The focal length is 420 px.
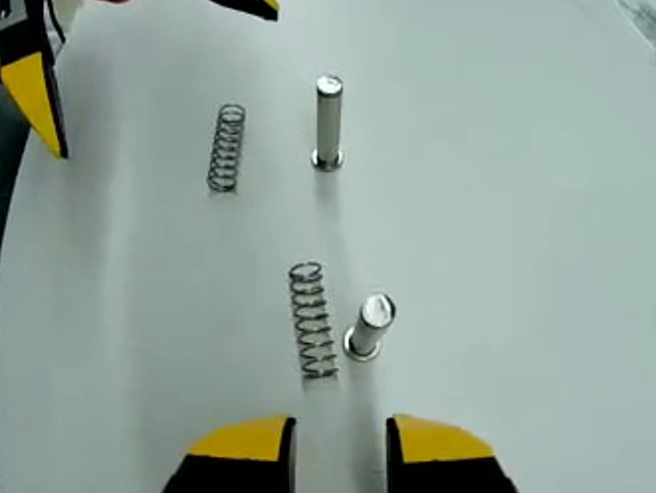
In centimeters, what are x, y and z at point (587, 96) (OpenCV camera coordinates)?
(20.2, -11.5, 26.4)

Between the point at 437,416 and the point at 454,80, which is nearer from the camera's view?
the point at 437,416

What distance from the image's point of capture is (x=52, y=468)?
0.153 metres

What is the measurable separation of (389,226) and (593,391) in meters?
0.141

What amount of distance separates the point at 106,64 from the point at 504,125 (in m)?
0.291

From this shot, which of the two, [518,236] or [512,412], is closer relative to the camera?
[512,412]

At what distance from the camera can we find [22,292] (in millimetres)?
190

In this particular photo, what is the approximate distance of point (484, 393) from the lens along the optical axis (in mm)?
178

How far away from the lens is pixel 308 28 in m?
0.279

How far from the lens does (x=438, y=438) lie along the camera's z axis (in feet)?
0.289

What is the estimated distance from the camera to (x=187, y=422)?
0.557 ft

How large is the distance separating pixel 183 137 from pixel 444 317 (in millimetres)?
178

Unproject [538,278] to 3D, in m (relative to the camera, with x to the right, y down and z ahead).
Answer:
(0.111, 0.018, 0.202)

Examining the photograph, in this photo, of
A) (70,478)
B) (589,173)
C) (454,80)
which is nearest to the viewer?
(70,478)

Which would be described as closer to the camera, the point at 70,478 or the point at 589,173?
the point at 70,478

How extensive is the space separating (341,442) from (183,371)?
7.8cm

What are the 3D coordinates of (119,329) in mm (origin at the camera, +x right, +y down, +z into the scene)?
(-103, 42, 186)

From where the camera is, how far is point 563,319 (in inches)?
7.59

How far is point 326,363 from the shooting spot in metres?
0.183

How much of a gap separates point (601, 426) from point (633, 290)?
0.085 metres

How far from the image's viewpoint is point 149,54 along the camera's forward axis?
10.49 inches

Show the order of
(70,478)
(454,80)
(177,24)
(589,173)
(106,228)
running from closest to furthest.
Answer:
(70,478) < (106,228) < (589,173) < (454,80) < (177,24)

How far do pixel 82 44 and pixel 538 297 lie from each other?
1.241ft
